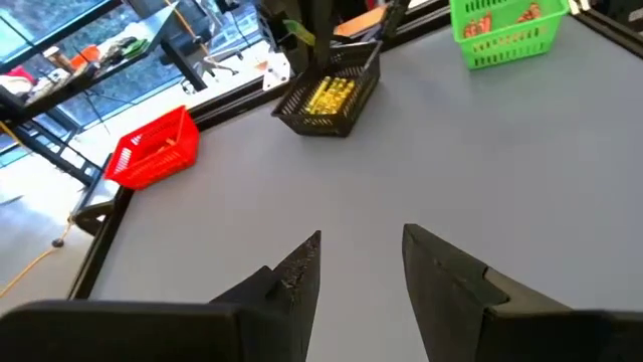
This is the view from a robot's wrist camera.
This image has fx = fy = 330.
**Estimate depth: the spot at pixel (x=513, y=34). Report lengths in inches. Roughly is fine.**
15 inches.

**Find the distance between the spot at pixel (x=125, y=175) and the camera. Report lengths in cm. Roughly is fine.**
55 centimetres.

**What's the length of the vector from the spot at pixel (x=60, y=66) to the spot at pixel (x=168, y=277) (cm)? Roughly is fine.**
224 centimetres.

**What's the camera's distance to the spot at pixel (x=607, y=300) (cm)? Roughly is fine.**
22 centimetres.

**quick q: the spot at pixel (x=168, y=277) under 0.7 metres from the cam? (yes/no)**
Yes.

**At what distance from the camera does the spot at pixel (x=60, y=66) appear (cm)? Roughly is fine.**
195 centimetres.

